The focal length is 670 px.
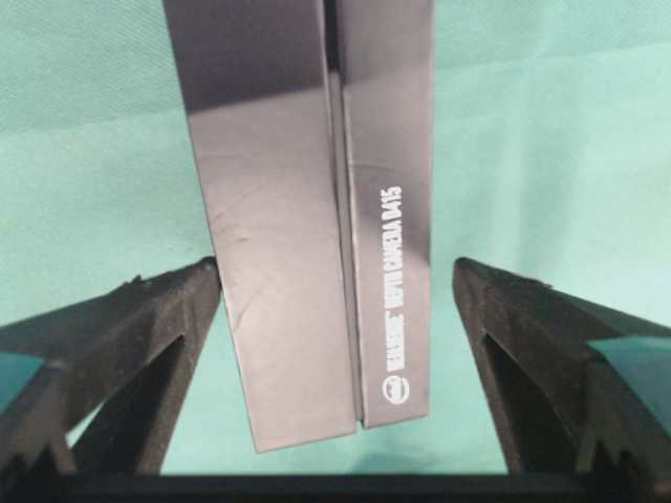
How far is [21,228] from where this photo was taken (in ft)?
0.789

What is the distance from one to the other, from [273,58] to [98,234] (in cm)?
13.8

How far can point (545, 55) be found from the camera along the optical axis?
23.6 cm

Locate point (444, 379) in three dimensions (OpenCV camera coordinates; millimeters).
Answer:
(57, 63, 319)

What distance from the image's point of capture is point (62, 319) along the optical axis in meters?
0.115

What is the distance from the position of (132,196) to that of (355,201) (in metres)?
0.116

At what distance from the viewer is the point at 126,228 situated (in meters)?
0.247

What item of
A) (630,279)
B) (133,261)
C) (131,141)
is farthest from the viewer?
(630,279)

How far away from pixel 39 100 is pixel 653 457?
20.2 centimetres

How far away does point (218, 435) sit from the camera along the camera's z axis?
31.4cm

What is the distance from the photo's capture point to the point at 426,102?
144 millimetres

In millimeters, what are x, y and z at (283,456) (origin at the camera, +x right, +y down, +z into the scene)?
(-20, 103, 329)

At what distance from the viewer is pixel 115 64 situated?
0.214m

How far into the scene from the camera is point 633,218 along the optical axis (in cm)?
28.5

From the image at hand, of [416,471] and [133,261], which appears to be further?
[416,471]

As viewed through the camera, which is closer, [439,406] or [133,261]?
[133,261]

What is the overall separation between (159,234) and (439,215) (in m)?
0.109

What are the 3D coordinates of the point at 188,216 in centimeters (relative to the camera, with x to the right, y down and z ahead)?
(-5.1, -1.1, 24.9)

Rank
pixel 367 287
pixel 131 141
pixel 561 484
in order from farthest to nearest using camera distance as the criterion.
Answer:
1. pixel 131 141
2. pixel 367 287
3. pixel 561 484

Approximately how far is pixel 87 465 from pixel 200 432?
7.74 inches

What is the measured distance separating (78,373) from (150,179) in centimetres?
15.1

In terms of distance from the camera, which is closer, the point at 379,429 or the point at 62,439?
the point at 62,439

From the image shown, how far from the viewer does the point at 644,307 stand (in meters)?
0.316
